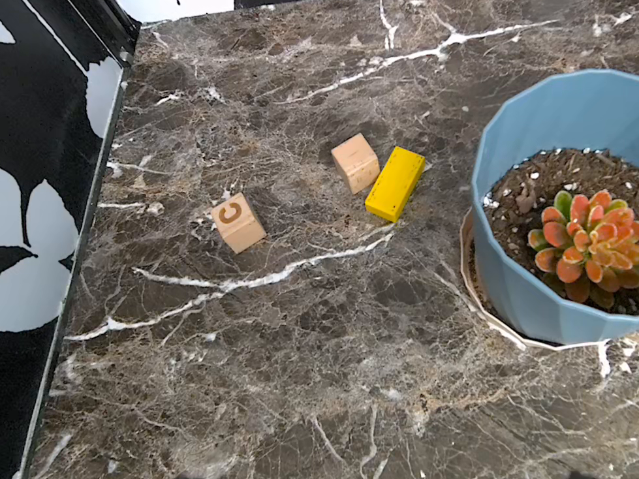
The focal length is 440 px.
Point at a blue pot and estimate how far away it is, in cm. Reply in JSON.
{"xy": [601, 109], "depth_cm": 26.7}
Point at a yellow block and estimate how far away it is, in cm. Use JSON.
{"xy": [397, 181], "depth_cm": 36.6}
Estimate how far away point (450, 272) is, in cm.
34.6
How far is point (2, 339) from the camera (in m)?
0.364
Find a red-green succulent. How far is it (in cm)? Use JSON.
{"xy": [592, 260], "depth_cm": 24.0}
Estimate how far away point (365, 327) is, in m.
0.336
